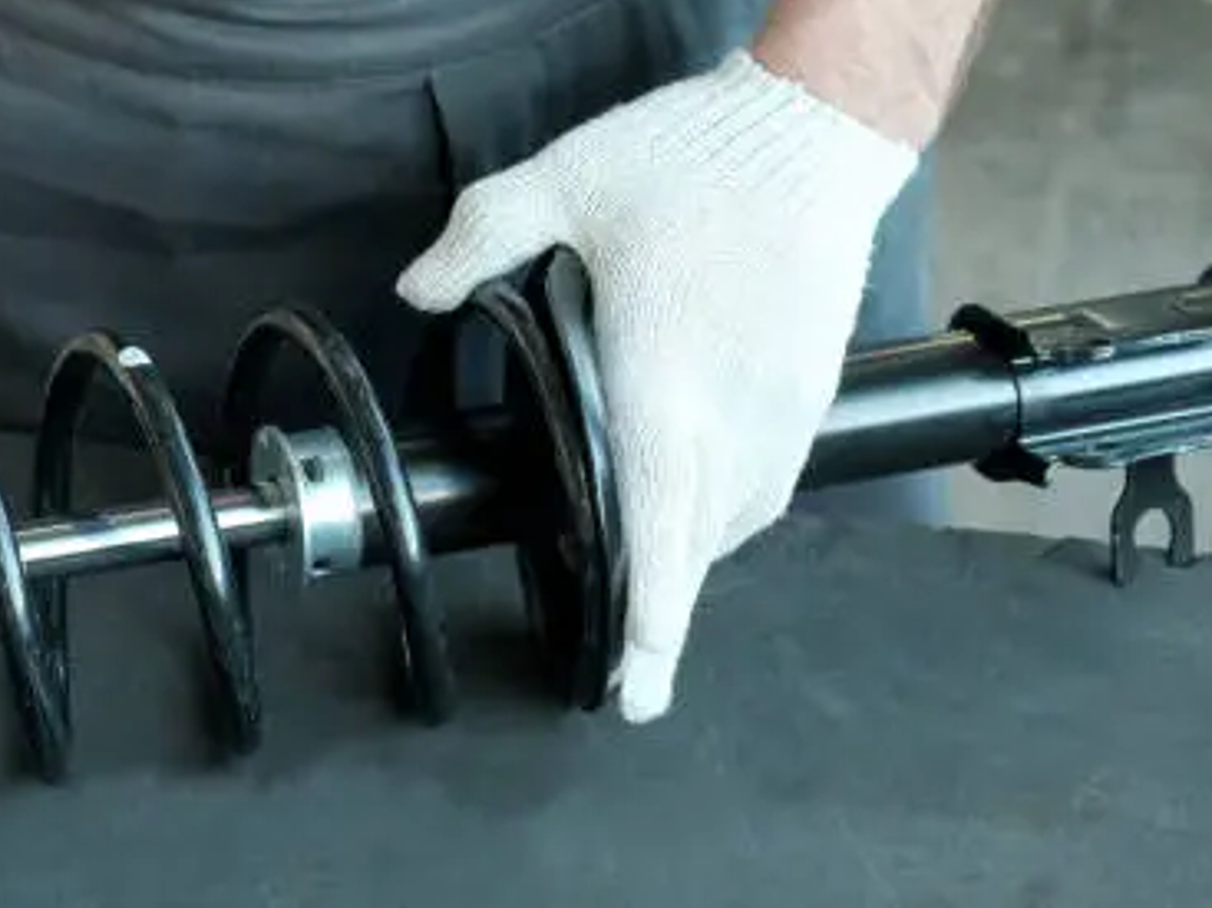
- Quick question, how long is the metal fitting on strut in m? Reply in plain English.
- The true length of the metal fitting on strut, not its pixel size, is 0.05 metres.
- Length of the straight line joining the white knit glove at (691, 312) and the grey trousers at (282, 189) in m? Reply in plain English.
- The distance of the white knit glove at (691, 312) from the grey trousers at (282, 189) is about 0.31 metres.
